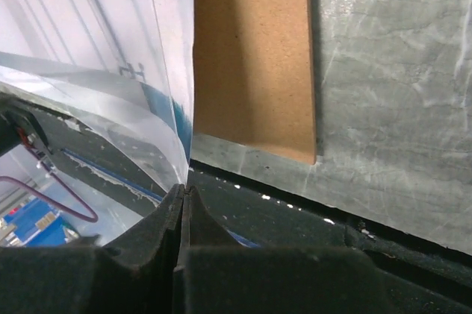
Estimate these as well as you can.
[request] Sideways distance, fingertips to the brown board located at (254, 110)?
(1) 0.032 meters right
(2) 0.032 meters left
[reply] 1
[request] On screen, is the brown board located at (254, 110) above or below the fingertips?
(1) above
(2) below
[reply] 1
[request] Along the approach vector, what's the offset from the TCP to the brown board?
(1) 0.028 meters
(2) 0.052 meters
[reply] 1
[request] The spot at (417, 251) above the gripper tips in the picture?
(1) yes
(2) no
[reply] 2
